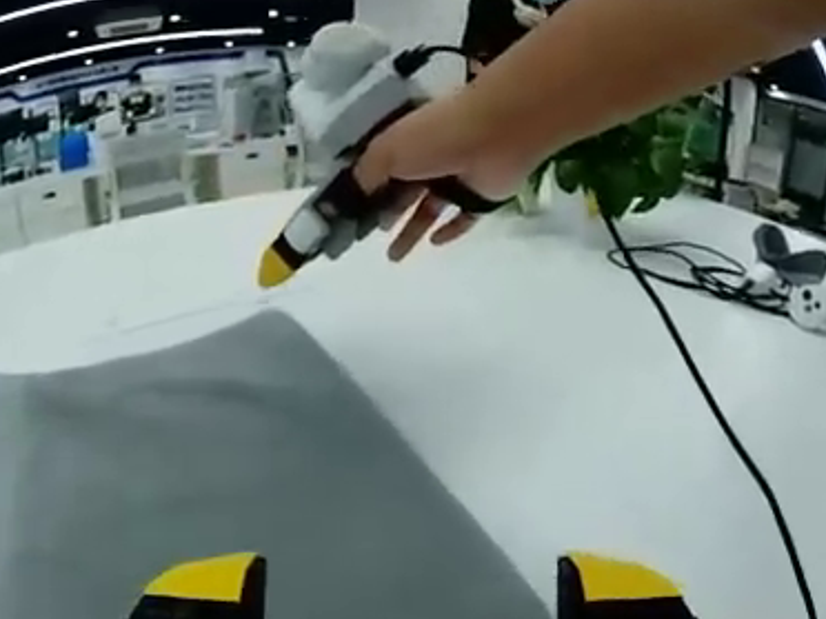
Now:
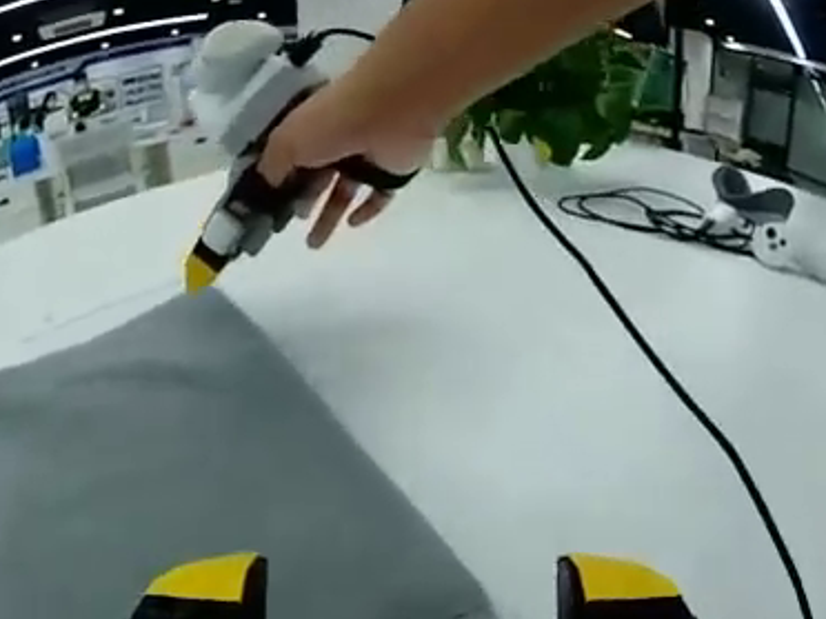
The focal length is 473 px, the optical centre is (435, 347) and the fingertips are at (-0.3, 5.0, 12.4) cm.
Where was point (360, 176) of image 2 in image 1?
[451, 196]
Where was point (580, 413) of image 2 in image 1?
[631, 454]
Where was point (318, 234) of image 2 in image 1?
[399, 247]
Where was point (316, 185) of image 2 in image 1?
[404, 199]
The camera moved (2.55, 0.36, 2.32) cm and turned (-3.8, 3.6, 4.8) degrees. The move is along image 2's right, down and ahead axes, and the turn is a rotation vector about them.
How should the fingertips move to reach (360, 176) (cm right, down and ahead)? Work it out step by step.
Match in image 1: (451, 196)
Lens distortion: too large to triangulate
Estimated depth ≈ 28.5 cm
Right of the camera ≈ -4.7 cm
Down from the camera ≈ -10.9 cm
Offset = (right, down, depth) - fingertips = (-4.7, -10.9, 28.5) - (-0.3, 5.0, 12.4) = (-4.4, -15.9, 16.1) cm
Between the fingers? no
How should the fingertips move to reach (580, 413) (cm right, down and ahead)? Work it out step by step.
Match in image 1: (631, 454)
Lens distortion: too large to triangulate
Estimated depth ≈ 26.9 cm
Right of the camera ≈ 8.6 cm
Down from the camera ≈ 3.9 cm
Offset = (right, down, depth) - fingertips = (8.6, 3.9, 26.9) - (-0.3, 5.0, 12.4) = (8.9, -1.1, 14.5) cm
Between the fingers? no
